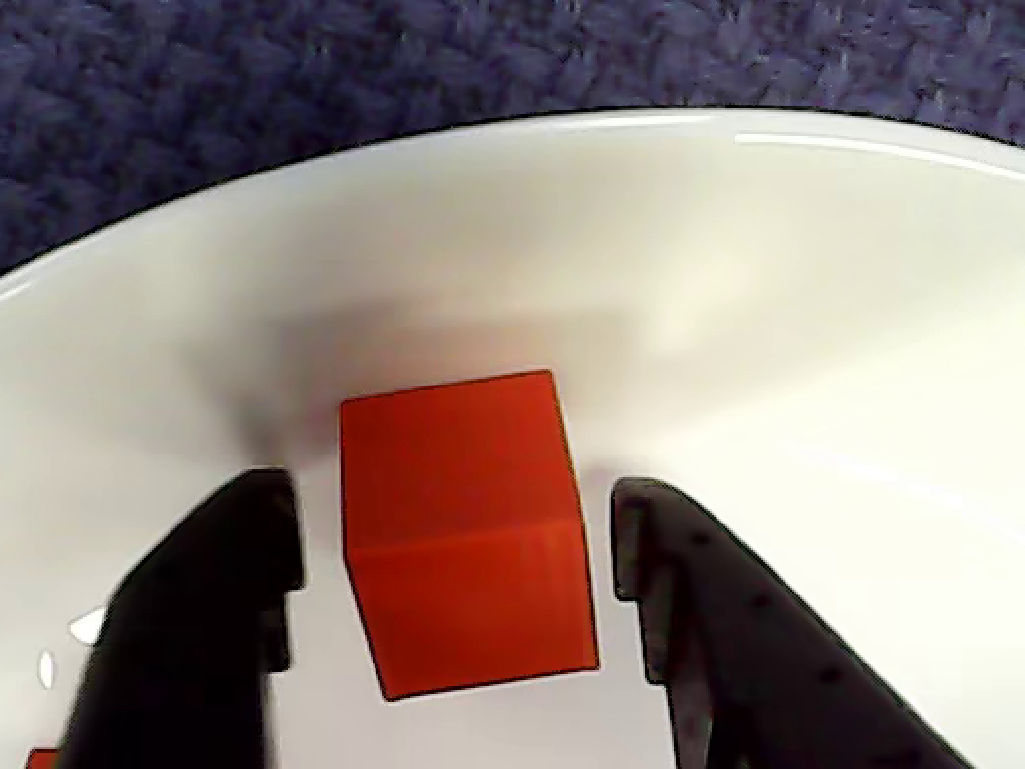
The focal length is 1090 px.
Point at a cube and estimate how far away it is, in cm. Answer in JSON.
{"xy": [462, 511], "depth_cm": 10.1}
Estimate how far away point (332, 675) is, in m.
0.124
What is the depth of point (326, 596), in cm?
12.1
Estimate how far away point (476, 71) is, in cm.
10.7
